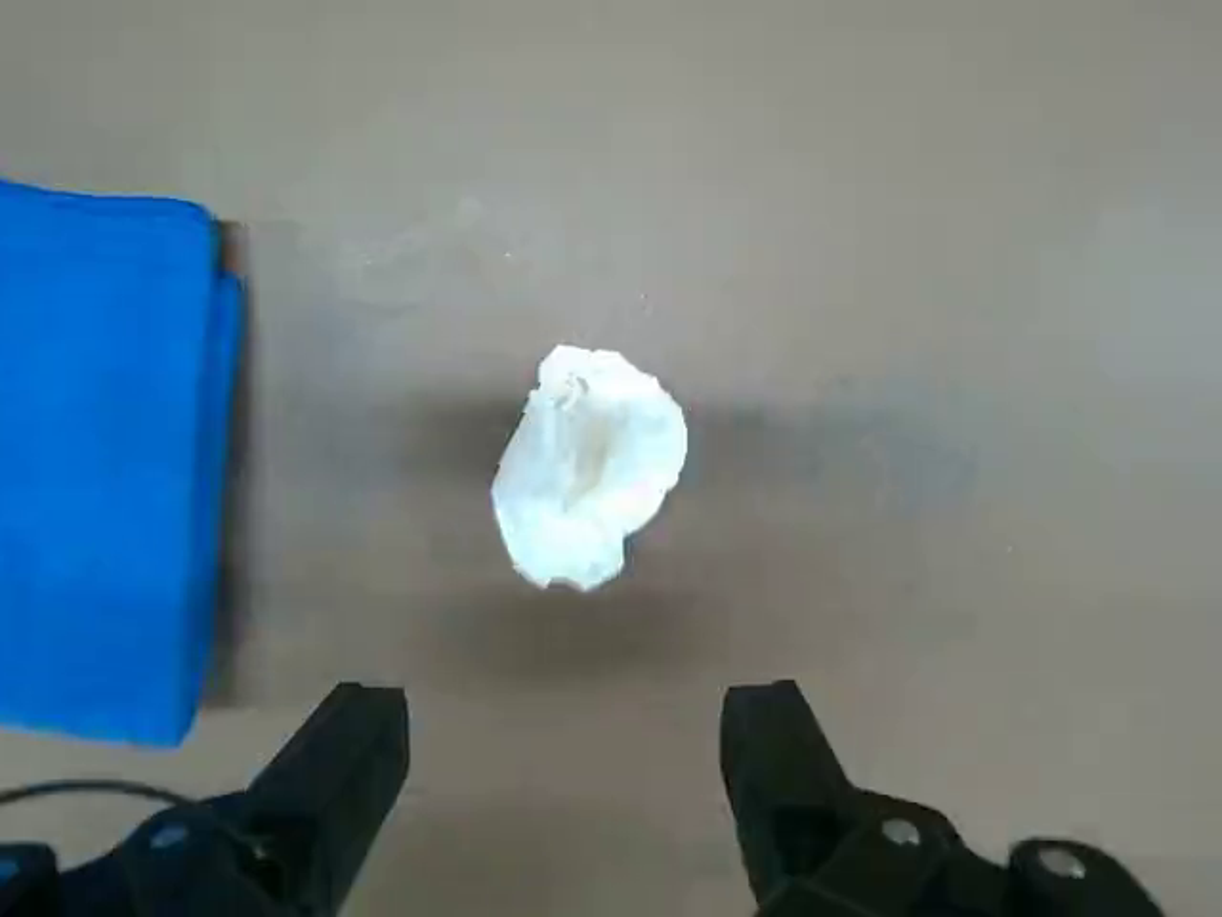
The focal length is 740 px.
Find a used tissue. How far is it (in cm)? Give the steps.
Position in the image: (587, 467)
Edge pixels: (541, 585), (632, 366)
Span in pixels = √((632 − 541)² + (585 − 366)²) = 237 px
Actual span ≈ 8.3 cm
Distance from the camera = focal length × actual span / span in pixels = 740 × 8.3 / 237 = 25.9 cm
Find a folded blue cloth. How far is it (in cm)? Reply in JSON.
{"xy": [104, 459], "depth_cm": 23.9}
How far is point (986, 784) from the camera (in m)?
0.316
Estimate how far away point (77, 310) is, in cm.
23.6
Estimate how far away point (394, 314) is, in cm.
26.8
